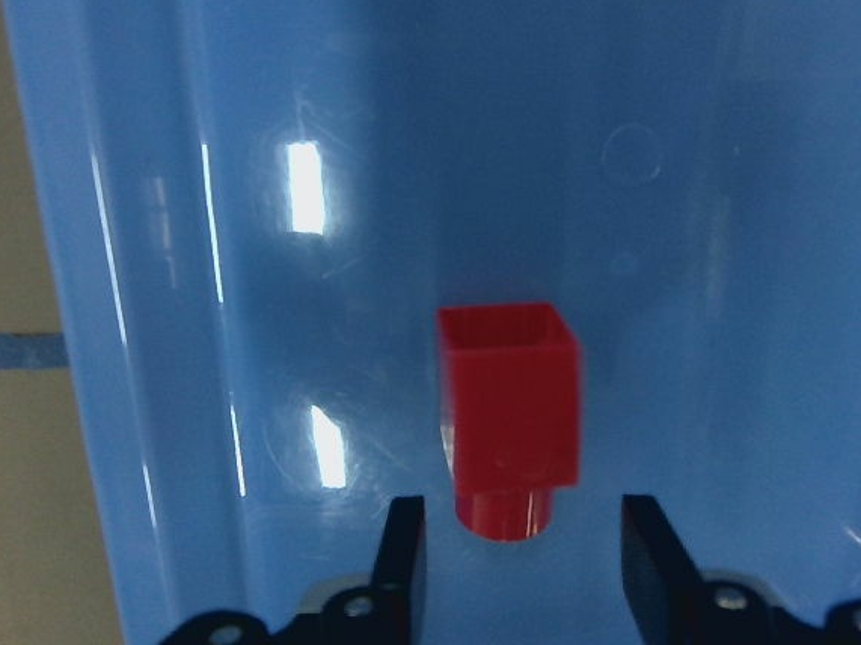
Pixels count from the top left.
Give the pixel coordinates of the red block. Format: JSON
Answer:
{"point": [505, 419]}
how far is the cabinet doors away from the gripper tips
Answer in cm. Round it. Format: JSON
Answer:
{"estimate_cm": null}
